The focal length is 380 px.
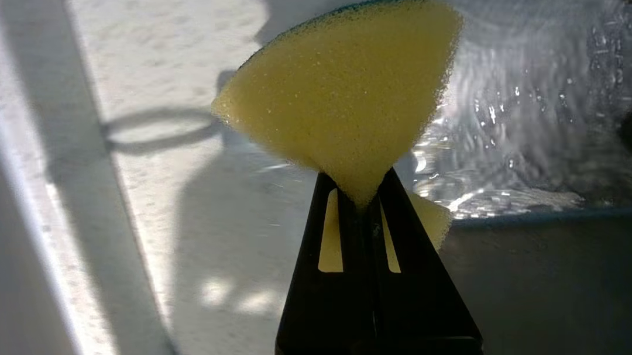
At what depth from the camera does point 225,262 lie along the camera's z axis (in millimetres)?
208

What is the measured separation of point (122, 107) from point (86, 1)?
0.165ft

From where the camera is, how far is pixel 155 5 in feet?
0.570

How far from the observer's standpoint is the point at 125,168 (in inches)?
7.76

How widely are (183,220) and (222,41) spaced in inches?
3.68

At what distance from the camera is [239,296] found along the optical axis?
0.702 ft

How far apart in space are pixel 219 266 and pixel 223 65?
0.106m

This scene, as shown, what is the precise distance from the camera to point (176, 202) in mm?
200

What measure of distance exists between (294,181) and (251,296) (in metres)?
0.073

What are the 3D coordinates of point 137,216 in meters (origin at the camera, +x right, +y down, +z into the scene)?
(-0.095, 0.021, 0.204)

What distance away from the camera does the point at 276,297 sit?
0.695 feet

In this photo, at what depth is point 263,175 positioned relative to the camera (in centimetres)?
19.1

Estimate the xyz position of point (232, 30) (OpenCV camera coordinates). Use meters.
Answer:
(-0.039, -0.068, 0.175)

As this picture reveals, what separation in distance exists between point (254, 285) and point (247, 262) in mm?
15

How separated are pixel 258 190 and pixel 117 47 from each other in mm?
96

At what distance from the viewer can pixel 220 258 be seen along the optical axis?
207 millimetres

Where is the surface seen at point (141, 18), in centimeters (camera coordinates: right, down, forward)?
(-8.1, -7.4, 17.5)

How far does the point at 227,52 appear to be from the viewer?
17.9 centimetres
